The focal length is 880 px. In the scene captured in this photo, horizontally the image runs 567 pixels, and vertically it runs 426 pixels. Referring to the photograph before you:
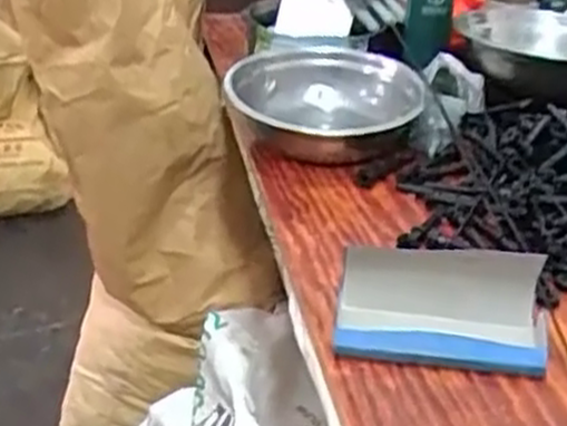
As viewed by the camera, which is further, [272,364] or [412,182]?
[272,364]

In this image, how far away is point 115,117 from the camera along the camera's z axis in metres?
1.237

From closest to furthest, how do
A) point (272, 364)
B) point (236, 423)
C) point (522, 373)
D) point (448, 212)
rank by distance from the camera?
1. point (522, 373)
2. point (448, 212)
3. point (236, 423)
4. point (272, 364)

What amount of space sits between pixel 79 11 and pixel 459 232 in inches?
25.14

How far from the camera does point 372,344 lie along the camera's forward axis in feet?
2.212

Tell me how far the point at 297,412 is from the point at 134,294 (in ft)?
1.398

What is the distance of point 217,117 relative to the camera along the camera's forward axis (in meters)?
1.319

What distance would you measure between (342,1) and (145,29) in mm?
295

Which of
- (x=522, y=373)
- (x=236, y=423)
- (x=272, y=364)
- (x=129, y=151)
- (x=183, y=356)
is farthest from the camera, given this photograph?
(x=183, y=356)

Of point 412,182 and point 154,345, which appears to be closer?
point 412,182

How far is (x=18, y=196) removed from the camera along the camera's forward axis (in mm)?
2550

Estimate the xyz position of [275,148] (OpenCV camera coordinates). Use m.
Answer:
(-0.009, -0.074, 1.029)

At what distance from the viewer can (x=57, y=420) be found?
5.662 ft

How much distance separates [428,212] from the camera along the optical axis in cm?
90.3

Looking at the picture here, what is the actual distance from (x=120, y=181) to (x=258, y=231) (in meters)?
0.216

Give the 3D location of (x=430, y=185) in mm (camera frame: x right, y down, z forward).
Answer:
(155, -29, 923)

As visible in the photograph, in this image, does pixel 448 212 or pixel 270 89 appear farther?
pixel 270 89

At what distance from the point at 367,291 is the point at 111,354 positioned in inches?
35.00

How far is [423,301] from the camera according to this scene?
72.8 centimetres

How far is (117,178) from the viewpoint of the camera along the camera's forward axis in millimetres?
1289

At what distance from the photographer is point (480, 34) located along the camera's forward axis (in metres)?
1.115

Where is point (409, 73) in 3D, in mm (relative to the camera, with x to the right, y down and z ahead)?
(159, -176, 1111)

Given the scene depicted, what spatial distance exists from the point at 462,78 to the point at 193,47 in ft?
1.691
